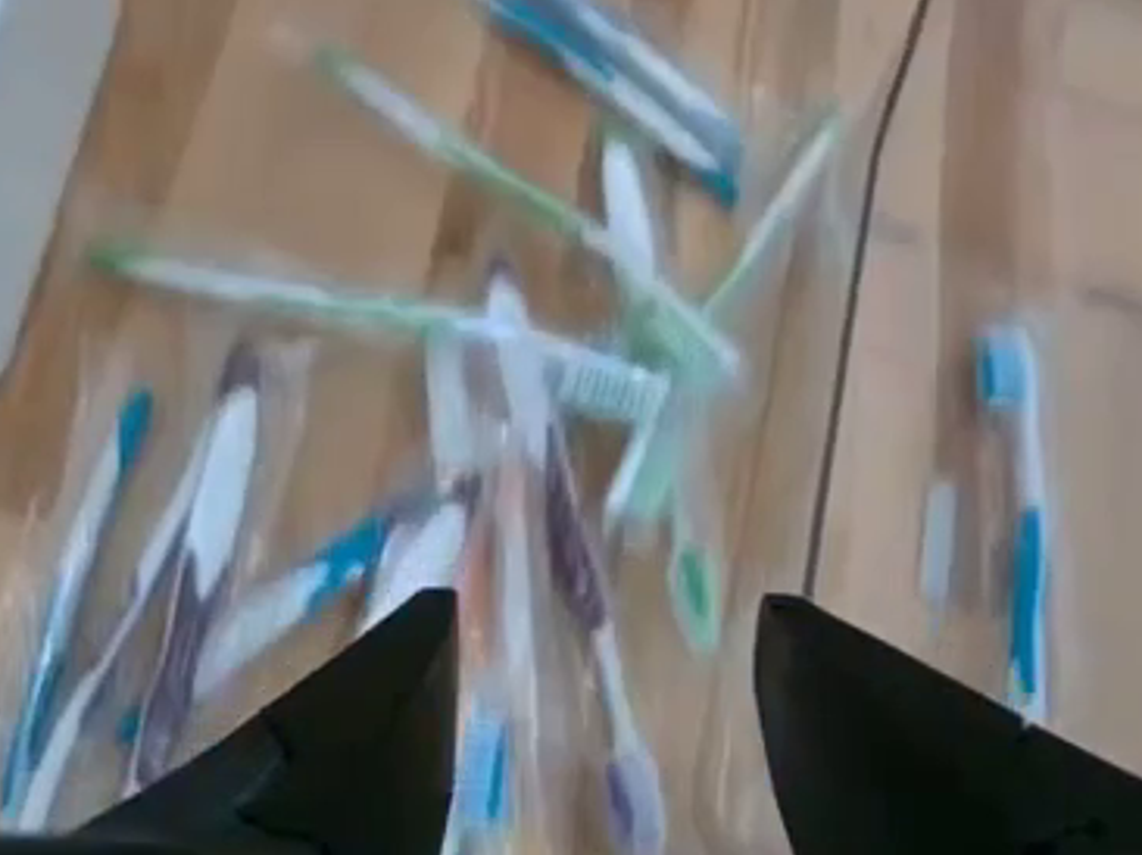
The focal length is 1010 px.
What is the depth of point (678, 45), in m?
0.375
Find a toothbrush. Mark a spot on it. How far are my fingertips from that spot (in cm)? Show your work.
Where the fingertips would meet: at (613, 634), depth ≈ 10.9 cm
Toothbrush: at (129, 425), depth ≈ 29.7 cm
Forward = object depth - fingertip depth = 29.7 - 10.9 = 18.8 cm
Right of the fingertips ≈ -12.4 cm
Down from the fingertips ≈ -2.9 cm
Straight-line distance = √(forward² + right² + down²) = √(18.8² + (-12.4)² + (-2.9)²) = 22.7 cm
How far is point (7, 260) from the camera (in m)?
0.287
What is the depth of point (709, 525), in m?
0.308
